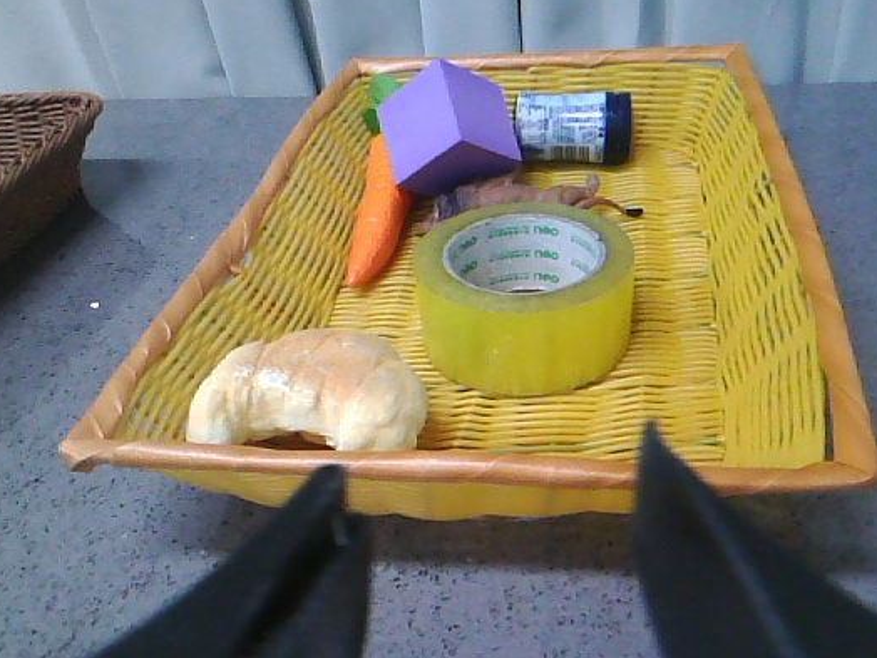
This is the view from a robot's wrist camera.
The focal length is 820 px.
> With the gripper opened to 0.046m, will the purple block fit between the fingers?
no
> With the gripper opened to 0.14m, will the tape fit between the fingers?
yes
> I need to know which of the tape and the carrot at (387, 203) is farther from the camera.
the carrot
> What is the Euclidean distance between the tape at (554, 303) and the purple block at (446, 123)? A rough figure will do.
0.17m
